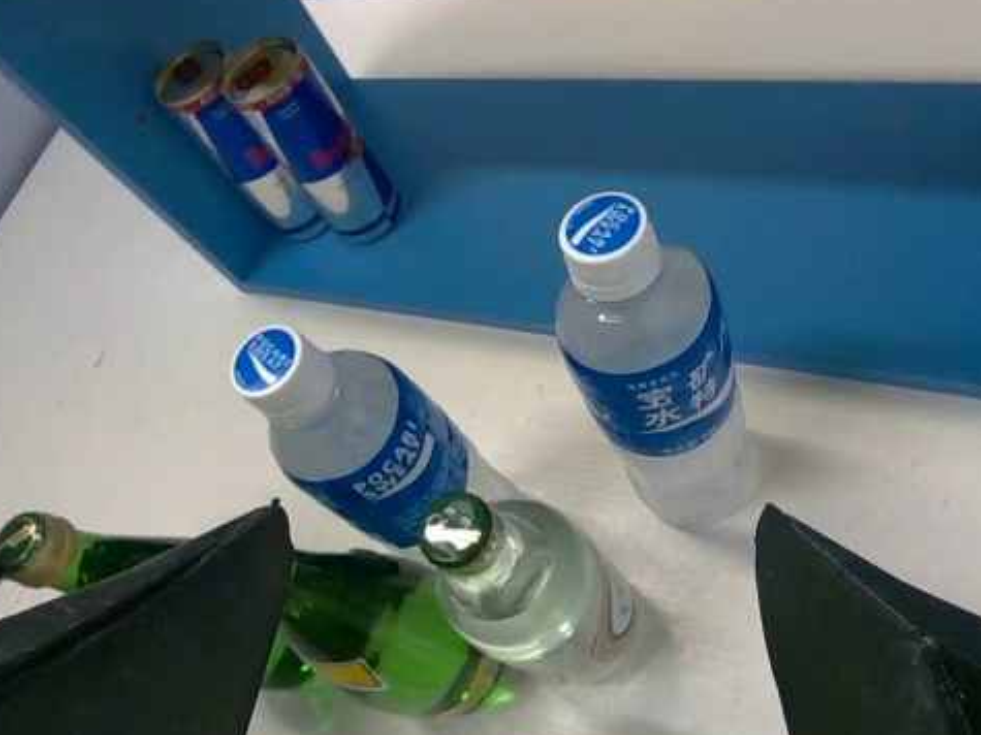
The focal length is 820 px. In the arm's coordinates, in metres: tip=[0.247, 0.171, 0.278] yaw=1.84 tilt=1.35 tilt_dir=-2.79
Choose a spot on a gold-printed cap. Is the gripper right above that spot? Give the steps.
Gold-printed cap: pixel (38, 541)
Going straight down, the gripper lands at: (728, 715)
Offset right in the image ≈ -0.227 m
Offset up in the image ≈ 0.046 m
Image right, in the arm's axes = (cos(yaw), sin(yaw)) = (cos(1.84), sin(1.84)) = (-0.266, 0.964)
Image up, in the arm's axes = (-sin(yaw), cos(yaw)) = (-0.964, -0.266)
Move = offset right · image right + offset up · image up = -0.227 · (-0.266, 0.964) + 0.046 · (-0.964, -0.266) = (0.016, -0.231) m
New position = tip + move = (0.247, 0.171) + (0.016, -0.231) = (0.263, -0.060) m
Length of the move = √(0.016² + (-0.231)²) = 0.232 m
Lined up (within 0.02 m)? 0.232 ≥ 0.02, so no
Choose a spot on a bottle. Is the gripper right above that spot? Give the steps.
Bottle: pixel (643, 331)
Going straight down, the gripper lands at: (728, 715)
Offset right in the image ≈ 0.005 m, after correcting for the viewing angle (in raw pixels, the point is left of the landing spot)
Offset up in the image ≈ 0.104 m
Image right, in the arm's axes = (cos(yaw), sin(yaw)) = (cos(1.84), sin(1.84)) = (-0.266, 0.964)
Image up, in the arm's axes = (-sin(yaw), cos(yaw)) = (-0.964, -0.266)
Move = offset right · image right + offset up · image up = 0.005 · (-0.266, 0.964) + 0.104 · (-0.964, -0.266) = (-0.102, -0.023) m
New position = tip + move = (0.247, 0.171) + (-0.102, -0.023) = (0.145, 0.148) m
Length of the move = √((-0.102)² + (-0.023)²) = 0.105 m
Lined up (within 0.02 m)? 0.105 ≥ 0.02, so no
